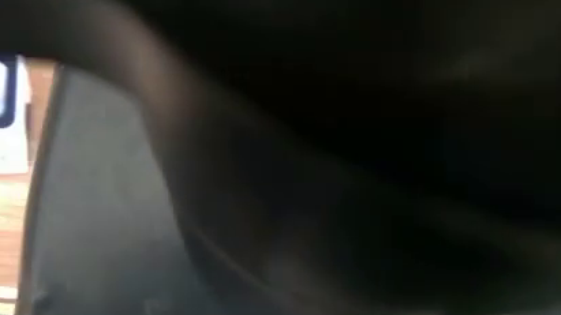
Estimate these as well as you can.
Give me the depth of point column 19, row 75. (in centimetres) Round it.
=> approximately 41 cm
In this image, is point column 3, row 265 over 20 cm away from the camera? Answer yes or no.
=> yes
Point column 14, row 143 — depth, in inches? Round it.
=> approximately 15 in
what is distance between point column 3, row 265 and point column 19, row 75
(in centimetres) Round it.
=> approximately 18 cm
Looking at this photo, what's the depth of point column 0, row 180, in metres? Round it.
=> approximately 0.41 m
